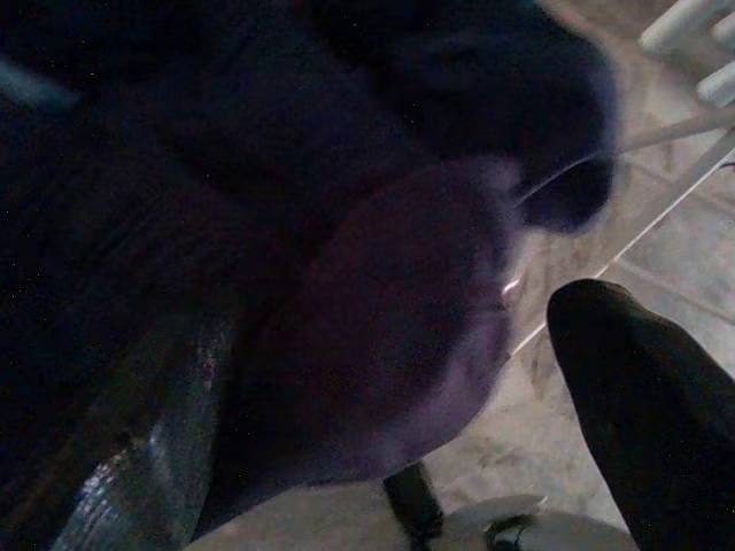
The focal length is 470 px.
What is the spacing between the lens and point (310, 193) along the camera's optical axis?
5.32 inches

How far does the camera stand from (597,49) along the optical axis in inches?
6.34

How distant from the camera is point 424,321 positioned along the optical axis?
0.281 ft

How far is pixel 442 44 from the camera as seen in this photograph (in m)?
0.161

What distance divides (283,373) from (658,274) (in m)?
1.041

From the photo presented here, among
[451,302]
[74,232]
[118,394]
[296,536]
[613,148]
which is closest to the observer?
[118,394]

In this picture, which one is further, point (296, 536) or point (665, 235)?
point (665, 235)

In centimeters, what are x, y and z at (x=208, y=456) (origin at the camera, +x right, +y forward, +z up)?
(-2.7, 7.7, -3.0)

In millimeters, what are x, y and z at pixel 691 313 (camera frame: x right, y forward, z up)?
(643, 918, -80)

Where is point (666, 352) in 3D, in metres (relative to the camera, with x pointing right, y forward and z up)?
(0.044, 0.068, -0.012)

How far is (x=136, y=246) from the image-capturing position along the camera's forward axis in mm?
110

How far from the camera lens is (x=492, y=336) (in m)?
0.089

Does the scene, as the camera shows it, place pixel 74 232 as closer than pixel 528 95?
Yes

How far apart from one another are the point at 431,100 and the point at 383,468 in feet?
0.399

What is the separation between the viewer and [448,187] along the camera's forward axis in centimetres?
9.5

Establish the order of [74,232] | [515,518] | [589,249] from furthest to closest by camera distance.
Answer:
1. [589,249]
2. [515,518]
3. [74,232]

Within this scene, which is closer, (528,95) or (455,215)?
(455,215)

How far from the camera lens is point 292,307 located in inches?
3.71

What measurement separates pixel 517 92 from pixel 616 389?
0.111 meters

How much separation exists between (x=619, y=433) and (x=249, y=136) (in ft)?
0.394

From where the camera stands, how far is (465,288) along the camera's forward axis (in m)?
0.087

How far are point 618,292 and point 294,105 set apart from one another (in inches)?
4.12

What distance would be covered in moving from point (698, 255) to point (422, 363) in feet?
3.685
